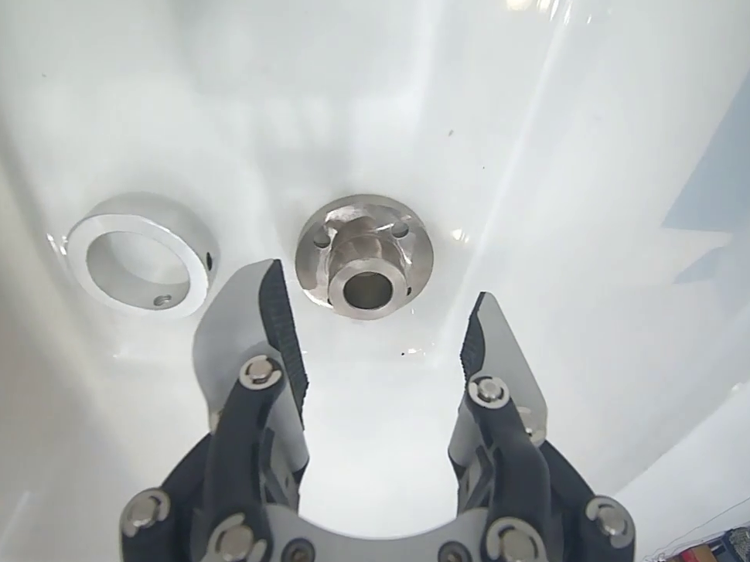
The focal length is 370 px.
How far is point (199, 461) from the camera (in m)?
0.08
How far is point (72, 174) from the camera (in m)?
0.12
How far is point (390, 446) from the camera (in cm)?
26.6
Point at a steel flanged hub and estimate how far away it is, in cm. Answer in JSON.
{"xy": [356, 261], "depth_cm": 13.1}
